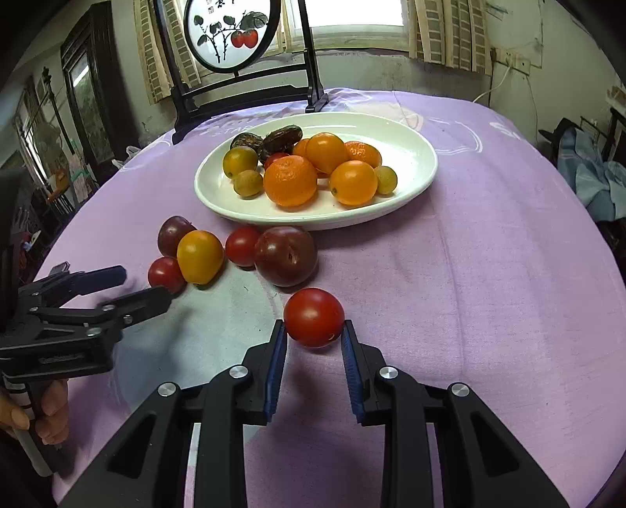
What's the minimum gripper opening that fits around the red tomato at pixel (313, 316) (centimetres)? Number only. 3.0
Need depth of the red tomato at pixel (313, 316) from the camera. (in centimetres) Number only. 10.9
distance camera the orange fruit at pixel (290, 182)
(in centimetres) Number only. 18.2
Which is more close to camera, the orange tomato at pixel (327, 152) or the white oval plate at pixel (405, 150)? orange tomato
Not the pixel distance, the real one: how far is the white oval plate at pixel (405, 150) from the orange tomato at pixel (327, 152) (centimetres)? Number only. 12.1
